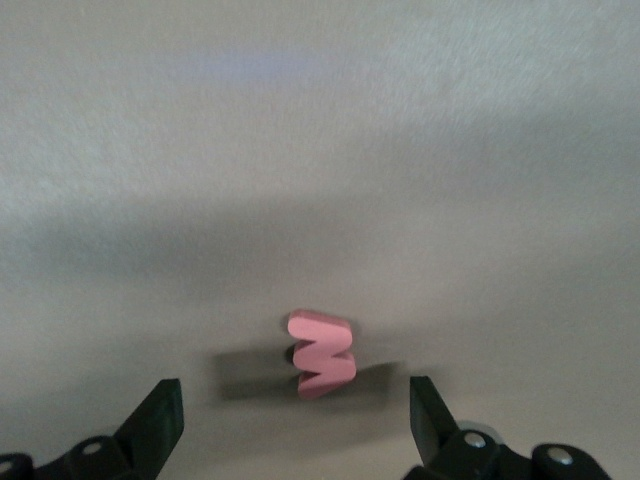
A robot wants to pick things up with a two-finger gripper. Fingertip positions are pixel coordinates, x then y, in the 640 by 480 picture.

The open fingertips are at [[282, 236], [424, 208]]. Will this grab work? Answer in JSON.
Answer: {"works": false, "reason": "misses"}

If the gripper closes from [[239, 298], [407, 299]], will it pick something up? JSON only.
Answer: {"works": false, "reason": "slips"}

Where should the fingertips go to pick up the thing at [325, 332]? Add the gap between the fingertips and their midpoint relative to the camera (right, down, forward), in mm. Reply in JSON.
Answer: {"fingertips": [[310, 260], [332, 431]], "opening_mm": 76, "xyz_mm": [0, 44, 157]}

